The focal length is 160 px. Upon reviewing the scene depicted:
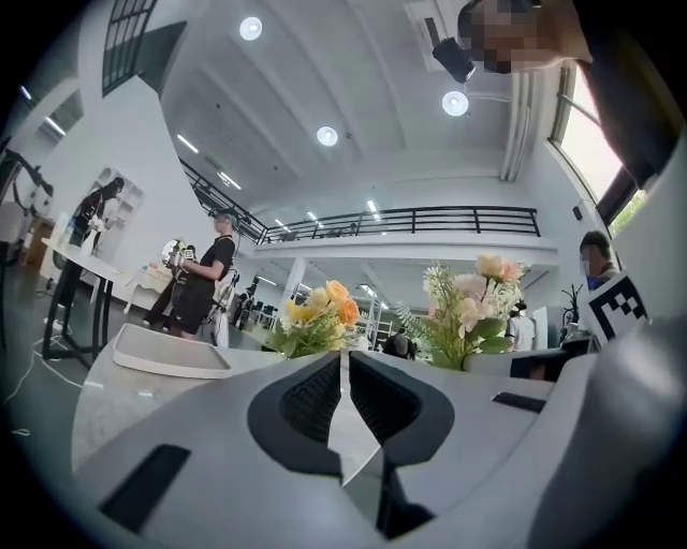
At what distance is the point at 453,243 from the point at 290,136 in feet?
18.742

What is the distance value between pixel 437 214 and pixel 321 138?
124.61 inches

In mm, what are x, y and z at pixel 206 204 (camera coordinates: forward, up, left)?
(3748, 2067, 4145)

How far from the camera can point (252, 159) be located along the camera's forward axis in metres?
4.984

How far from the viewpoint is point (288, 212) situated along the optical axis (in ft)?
23.975

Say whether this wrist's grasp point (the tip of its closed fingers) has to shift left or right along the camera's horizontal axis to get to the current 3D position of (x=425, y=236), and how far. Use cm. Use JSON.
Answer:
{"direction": "right", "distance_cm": 145.0}

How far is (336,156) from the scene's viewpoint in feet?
15.471

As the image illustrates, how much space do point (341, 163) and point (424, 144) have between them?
2.719m

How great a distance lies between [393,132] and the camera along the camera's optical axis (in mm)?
3555

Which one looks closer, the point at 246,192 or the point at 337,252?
the point at 337,252

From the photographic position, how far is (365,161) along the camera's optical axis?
470.1cm

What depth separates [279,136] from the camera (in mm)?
4246

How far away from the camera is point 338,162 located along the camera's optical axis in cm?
493.4

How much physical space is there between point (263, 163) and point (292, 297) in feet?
17.828

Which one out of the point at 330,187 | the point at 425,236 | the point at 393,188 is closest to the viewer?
the point at 425,236

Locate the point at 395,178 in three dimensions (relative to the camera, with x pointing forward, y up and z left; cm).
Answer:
(407.0, 267.0, -140.7)

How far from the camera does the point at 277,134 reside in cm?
417.6

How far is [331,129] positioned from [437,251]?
137.47 inches

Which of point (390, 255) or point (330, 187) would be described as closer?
point (390, 255)

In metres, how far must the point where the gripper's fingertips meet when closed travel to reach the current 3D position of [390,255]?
3.015

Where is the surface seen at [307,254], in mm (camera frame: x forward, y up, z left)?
(3873, 454, 924)

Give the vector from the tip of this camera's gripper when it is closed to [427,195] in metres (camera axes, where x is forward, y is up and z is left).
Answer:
(3.455, 1.994, -2.043)

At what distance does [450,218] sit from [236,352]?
385.9cm

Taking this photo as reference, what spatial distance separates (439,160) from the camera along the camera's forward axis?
3.564 metres

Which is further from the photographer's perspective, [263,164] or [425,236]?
[263,164]

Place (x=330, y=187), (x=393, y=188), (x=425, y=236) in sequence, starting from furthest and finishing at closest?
(x=330, y=187)
(x=393, y=188)
(x=425, y=236)
